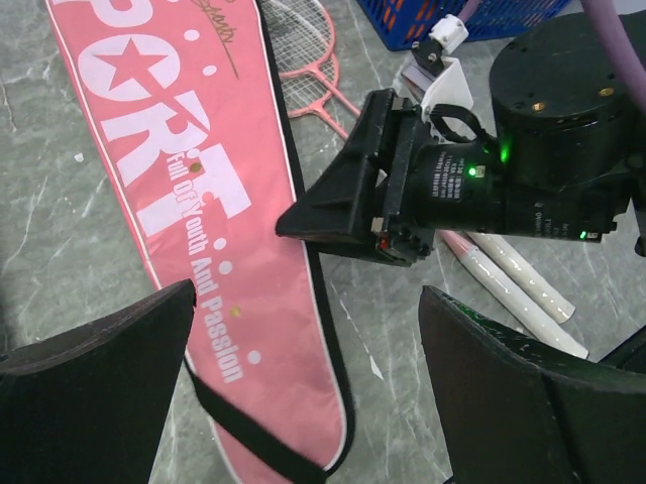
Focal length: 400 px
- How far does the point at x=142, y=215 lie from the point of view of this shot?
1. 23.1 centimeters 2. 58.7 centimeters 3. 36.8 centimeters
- 3. 36.8 centimeters
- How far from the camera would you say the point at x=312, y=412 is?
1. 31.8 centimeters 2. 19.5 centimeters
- 1. 31.8 centimeters
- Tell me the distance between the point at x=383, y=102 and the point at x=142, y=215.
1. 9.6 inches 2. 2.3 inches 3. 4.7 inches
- 1. 9.6 inches
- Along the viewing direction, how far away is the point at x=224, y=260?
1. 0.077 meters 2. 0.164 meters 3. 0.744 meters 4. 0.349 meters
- 4. 0.349 meters
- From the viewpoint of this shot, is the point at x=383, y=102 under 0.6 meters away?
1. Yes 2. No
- 1. Yes
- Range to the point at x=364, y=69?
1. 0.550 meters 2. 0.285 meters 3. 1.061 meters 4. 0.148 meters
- 1. 0.550 meters
